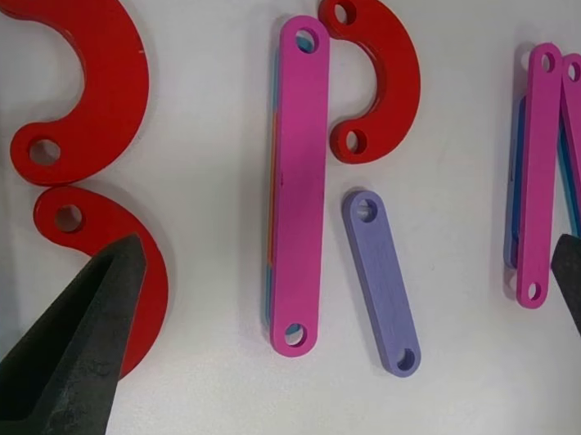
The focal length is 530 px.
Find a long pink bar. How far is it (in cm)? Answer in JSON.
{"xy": [543, 74], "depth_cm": 25.5}
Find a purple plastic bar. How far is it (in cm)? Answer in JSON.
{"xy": [366, 217], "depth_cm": 22.9}
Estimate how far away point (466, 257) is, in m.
0.260
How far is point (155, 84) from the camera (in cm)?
18.7
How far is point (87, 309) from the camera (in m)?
0.092
